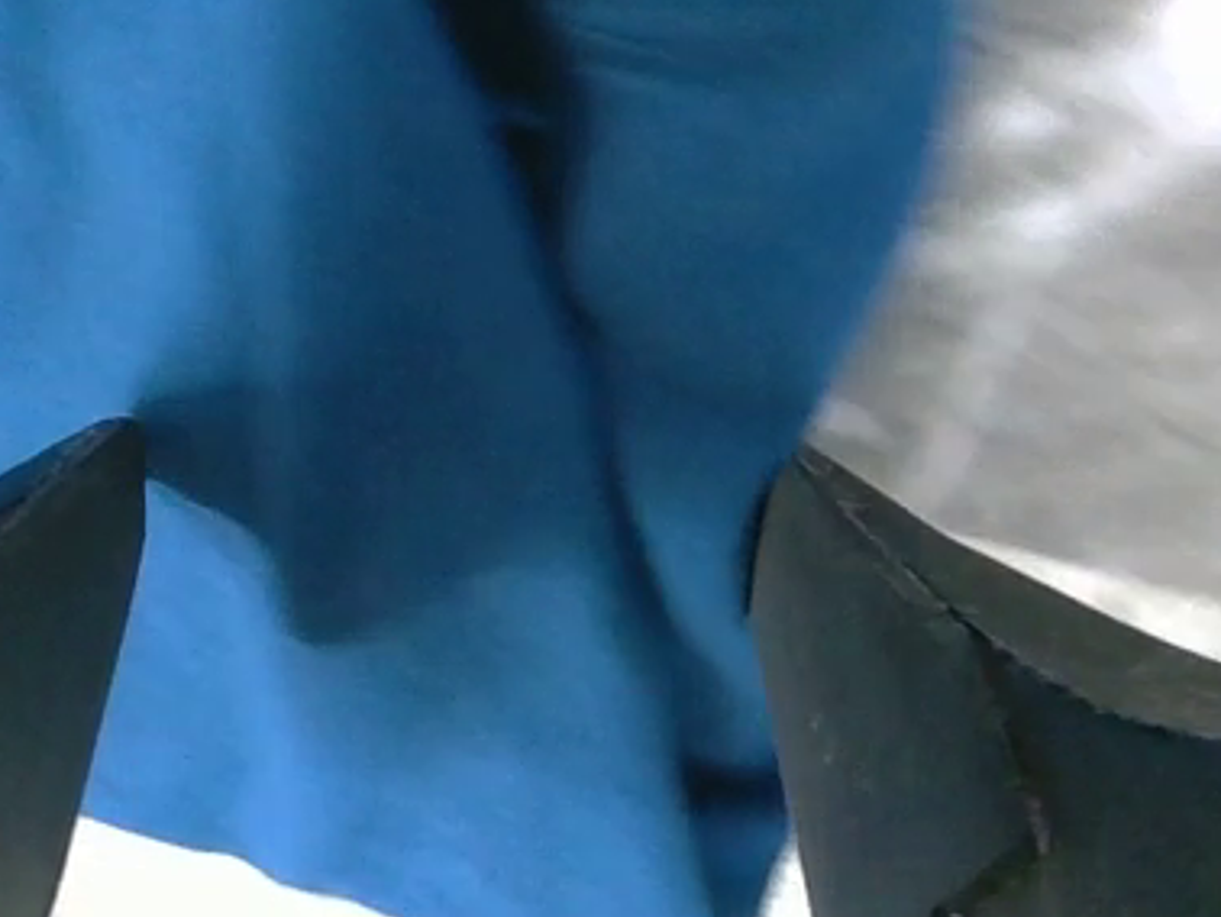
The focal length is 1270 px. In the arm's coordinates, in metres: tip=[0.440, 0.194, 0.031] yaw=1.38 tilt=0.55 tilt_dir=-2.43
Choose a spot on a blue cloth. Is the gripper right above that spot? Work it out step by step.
Blue cloth: pixel (1, 11)
Spot straight below the gripper: (435, 451)
Offset right in the image: about -0.031 m
Offset up in the image: about 0.056 m
Image right, in the arm's axes = (cos(yaw), sin(yaw)) = (cos(1.38), sin(1.38)) = (0.190, 0.982)
Image up, in the arm's axes = (-sin(yaw), cos(yaw)) = (-0.982, 0.190)
Move = offset right * image right + offset up * image up = -0.031 * (0.190, 0.982) + 0.056 * (-0.982, 0.190) = (-0.061, -0.020) m
Target = tip + move = (0.440, 0.194) + (-0.061, -0.020) = (0.379, 0.174) m
Distance to move = sqrt((-0.061)^2 + (-0.020)^2) = 0.064 m
Lined up (within 0.02 m)? 0.064 >= 0.02, so no
